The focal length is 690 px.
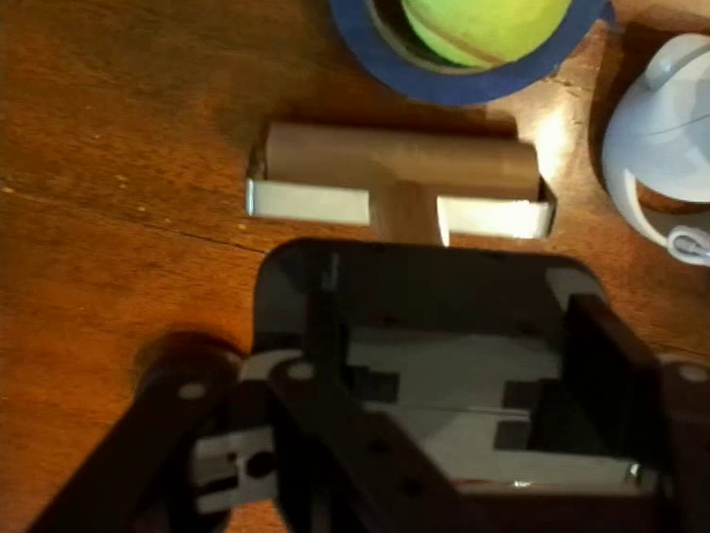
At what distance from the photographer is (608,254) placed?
35.0cm

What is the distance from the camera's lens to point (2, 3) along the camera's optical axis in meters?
0.290

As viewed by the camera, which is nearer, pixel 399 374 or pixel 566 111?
pixel 399 374

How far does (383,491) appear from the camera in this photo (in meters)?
0.087

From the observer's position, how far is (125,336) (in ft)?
1.239

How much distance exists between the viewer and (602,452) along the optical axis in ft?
0.505

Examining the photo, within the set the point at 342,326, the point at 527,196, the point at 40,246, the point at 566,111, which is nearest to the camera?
the point at 342,326

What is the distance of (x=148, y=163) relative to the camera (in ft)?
1.072

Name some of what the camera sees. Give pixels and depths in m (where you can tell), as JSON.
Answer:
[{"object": "blue tape ring", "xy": [467, 86]}, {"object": "roller", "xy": [401, 160], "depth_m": 0.284}]

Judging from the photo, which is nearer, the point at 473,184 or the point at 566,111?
the point at 473,184

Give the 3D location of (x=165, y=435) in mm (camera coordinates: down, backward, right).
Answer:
(25, -103, -28)

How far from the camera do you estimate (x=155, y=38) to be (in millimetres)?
298

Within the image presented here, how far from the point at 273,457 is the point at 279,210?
0.180m

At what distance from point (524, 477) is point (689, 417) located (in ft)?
0.193

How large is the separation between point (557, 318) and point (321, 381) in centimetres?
6.2

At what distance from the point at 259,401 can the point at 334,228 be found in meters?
0.217

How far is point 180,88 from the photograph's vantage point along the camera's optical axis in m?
0.309

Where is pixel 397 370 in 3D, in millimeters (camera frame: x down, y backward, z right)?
(22, -146, 9)
